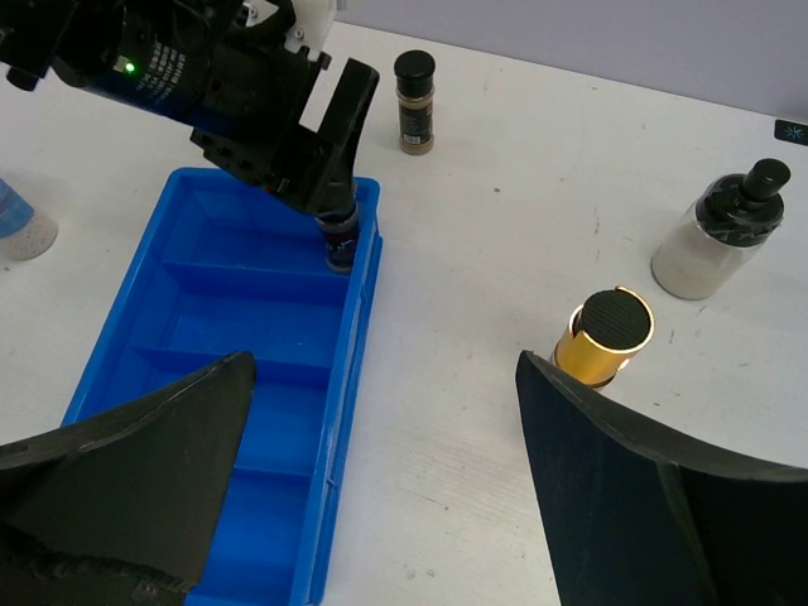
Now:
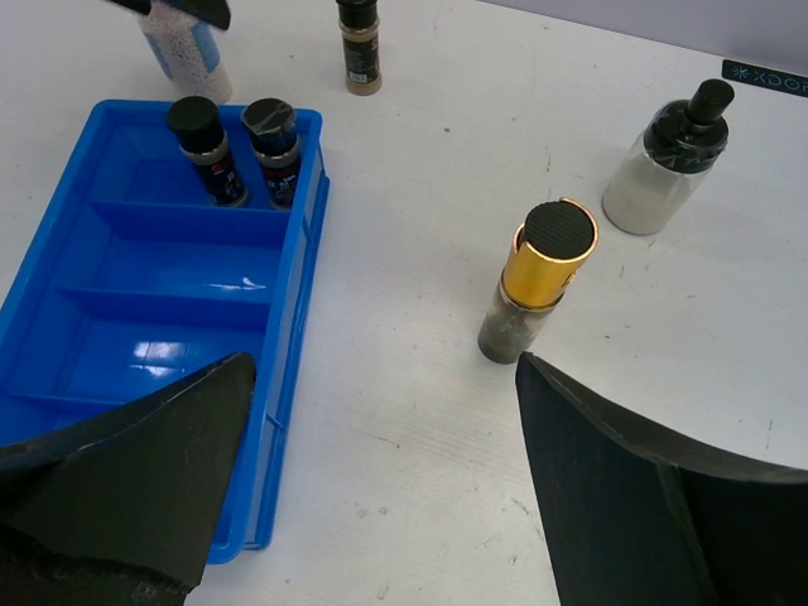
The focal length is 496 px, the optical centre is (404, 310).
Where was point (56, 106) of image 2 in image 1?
[133, 165]
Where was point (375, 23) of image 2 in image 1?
[431, 91]
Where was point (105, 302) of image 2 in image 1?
[174, 357]
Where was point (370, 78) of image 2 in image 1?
[423, 140]
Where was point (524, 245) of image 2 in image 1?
[581, 333]
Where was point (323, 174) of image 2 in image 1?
[377, 234]
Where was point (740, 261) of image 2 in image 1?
[796, 329]
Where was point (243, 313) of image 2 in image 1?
[301, 372]
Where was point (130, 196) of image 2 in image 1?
[197, 252]
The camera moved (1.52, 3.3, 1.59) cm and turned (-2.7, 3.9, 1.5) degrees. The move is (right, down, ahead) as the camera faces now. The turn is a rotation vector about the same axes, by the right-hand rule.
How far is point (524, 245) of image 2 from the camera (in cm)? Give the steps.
Same point in image 1: (581, 333)
Lens distortion: small
Without the rotation = (581, 333) rotated by (2.7, -3.9, -1.5) degrees = (544, 305)
Parallax in y = 305 - 245 = 60 px
Pixels from centre = 305 - 310 = -5 px
Depth = (focal length * move down - pixels from centre * move ahead) / parallax = (496 * 3.3 - (-5) * 1.59) / 60 = (1636.8 - (-7.95)) / 60 = 1644.75 / 60 = 27.4 cm
